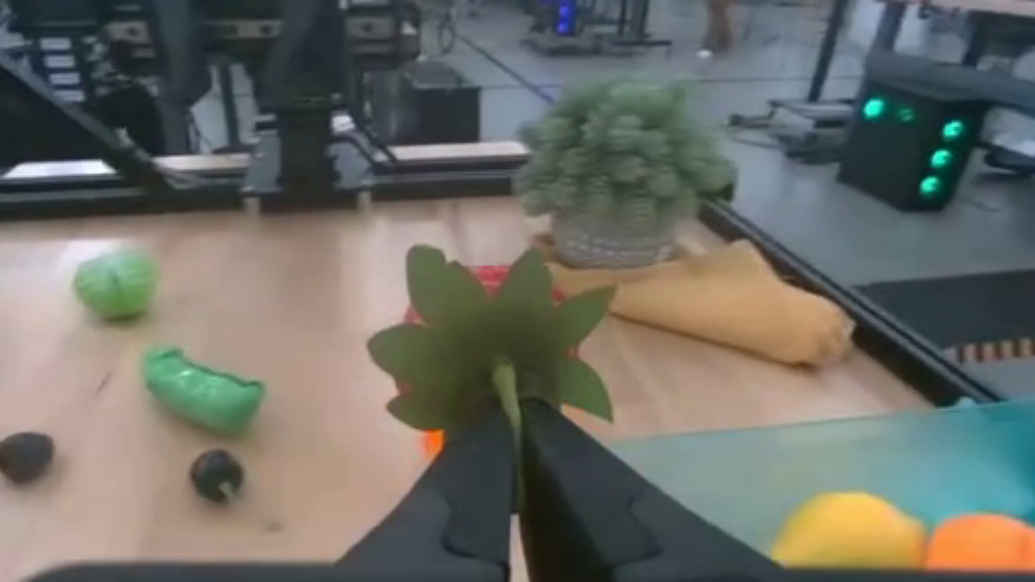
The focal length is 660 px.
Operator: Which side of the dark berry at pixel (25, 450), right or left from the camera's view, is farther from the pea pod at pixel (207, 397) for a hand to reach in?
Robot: left
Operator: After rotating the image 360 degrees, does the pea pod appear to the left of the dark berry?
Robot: no
